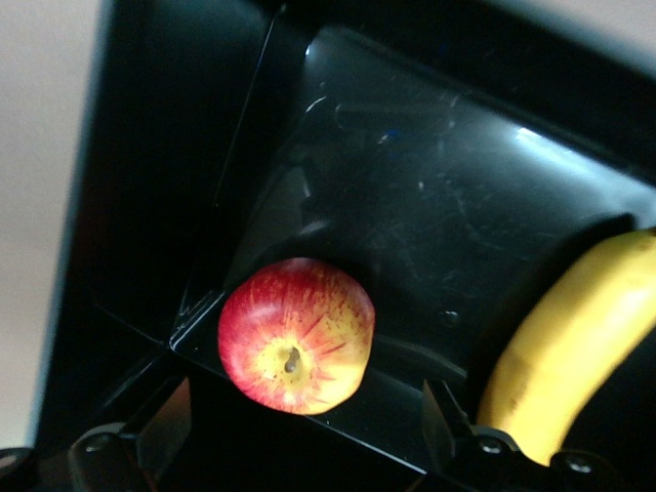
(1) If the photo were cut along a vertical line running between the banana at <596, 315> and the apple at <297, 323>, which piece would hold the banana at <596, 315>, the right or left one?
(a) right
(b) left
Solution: a
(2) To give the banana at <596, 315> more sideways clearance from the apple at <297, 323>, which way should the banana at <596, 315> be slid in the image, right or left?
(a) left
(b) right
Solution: b
